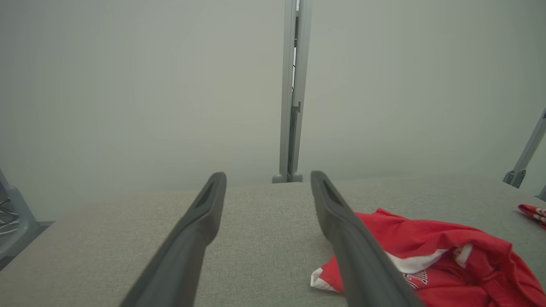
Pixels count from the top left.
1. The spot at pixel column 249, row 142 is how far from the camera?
73.4 centimetres
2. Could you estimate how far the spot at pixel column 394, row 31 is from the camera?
64.5 centimetres
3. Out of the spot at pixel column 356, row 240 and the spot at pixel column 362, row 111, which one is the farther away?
the spot at pixel column 362, row 111
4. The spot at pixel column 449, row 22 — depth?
64.2 centimetres
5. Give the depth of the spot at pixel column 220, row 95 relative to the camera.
66.0 centimetres
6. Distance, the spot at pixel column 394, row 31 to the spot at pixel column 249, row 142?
56.5 centimetres
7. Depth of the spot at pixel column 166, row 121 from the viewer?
67.3 centimetres
